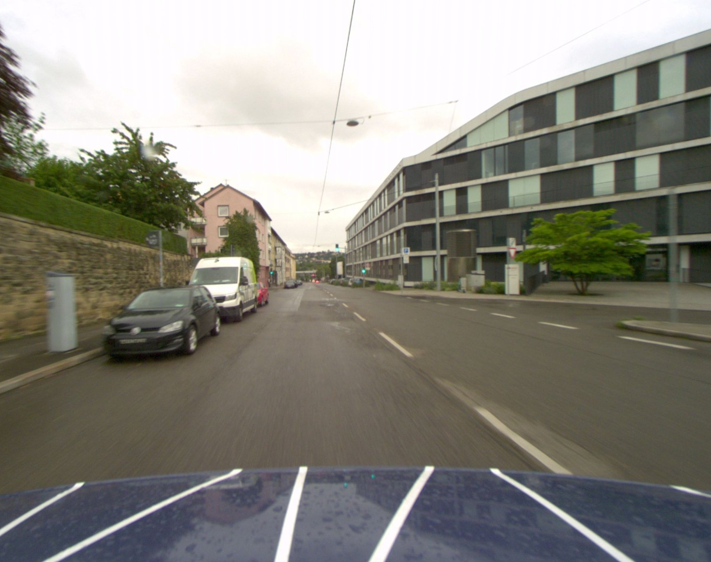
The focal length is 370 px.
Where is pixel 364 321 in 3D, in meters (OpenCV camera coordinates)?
(0.22, 1.60, 15.00)

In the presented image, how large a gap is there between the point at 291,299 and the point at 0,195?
1933 centimetres

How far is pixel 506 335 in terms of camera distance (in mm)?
11610

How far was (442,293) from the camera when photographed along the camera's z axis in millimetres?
34009

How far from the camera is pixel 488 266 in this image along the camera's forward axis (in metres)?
41.4

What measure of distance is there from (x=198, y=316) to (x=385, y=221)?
2100 inches

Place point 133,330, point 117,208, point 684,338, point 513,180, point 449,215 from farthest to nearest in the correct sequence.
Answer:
point 449,215
point 513,180
point 117,208
point 684,338
point 133,330

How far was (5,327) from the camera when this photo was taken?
795 centimetres

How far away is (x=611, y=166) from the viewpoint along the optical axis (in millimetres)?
35102

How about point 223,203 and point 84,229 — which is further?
point 223,203

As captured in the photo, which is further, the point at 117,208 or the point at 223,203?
the point at 223,203

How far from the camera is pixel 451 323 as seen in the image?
14.6 metres

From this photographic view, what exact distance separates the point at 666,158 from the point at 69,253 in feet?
134

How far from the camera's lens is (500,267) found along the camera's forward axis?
40.7m

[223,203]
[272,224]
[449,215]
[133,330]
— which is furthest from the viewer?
[272,224]

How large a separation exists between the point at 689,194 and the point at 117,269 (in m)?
37.9

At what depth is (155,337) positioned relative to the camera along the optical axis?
657cm

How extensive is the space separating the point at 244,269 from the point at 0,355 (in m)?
8.59

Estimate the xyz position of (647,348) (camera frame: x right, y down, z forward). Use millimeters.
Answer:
(6660, 1584, 9789)

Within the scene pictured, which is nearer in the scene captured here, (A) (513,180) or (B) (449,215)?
(A) (513,180)

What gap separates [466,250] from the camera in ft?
115

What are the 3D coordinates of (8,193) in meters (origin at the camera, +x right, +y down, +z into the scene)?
(-9.32, -2.35, 8.75)

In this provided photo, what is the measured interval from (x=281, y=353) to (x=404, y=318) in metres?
8.55
